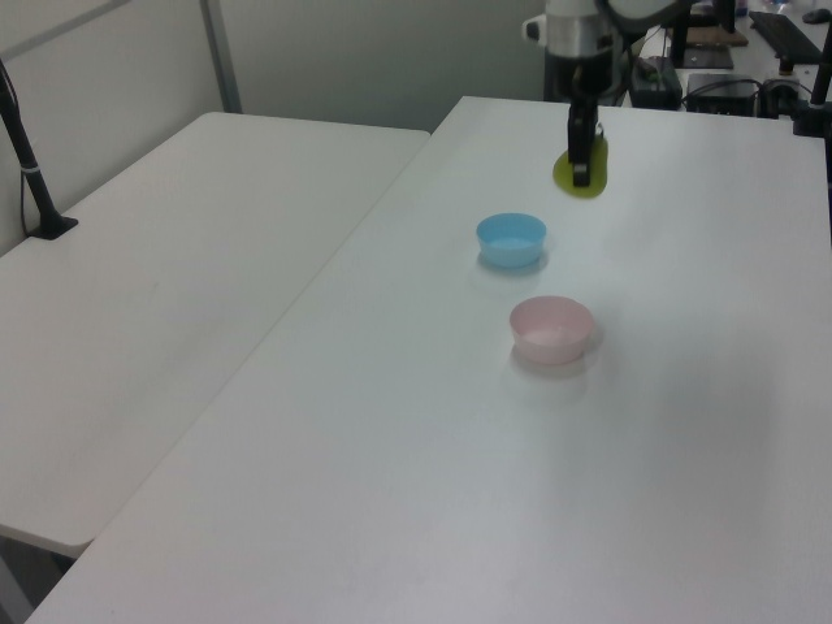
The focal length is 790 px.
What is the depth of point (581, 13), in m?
0.934
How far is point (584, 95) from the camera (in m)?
0.998
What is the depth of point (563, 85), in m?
1.002
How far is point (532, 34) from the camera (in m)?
1.024
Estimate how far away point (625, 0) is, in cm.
82.1
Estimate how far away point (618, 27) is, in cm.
86.3
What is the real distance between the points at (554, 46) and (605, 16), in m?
0.122
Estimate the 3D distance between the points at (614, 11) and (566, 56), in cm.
13.7
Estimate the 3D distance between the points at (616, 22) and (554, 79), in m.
0.168
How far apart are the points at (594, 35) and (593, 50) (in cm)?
1.7
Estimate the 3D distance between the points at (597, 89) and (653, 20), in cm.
16.6
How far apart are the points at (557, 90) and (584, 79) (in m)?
0.041
